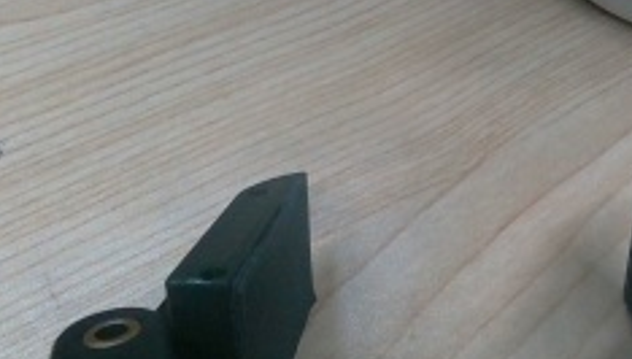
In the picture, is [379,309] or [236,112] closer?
[379,309]

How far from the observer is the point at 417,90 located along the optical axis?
0.416ft

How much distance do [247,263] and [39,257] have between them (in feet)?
0.211

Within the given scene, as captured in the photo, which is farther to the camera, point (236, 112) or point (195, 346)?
point (236, 112)

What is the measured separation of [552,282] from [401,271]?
2.8 cm

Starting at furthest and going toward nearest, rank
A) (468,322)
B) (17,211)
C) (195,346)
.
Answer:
(17,211)
(468,322)
(195,346)

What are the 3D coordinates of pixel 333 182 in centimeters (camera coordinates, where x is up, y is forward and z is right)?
(-0.1, 11.8, 0.4)

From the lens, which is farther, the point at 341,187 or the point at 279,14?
the point at 279,14

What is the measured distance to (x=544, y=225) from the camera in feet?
0.349

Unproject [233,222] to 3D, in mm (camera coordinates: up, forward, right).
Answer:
(-6, 80, -11)

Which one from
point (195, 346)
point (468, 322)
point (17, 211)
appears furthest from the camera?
point (17, 211)

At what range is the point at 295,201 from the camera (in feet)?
0.290

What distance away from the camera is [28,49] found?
0.481 feet

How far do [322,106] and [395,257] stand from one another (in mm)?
38

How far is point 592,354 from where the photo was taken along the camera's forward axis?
9.3cm

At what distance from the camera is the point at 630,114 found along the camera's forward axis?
11.6 centimetres

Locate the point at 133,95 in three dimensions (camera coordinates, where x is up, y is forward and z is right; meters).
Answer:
(0.018, 0.136, -0.039)

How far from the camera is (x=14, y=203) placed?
12.5cm

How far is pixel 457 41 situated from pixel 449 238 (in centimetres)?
5.0

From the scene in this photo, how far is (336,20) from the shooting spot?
14.0cm

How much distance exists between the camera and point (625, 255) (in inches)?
3.97

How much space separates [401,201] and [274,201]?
36mm

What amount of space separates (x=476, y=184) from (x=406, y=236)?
0.71 inches
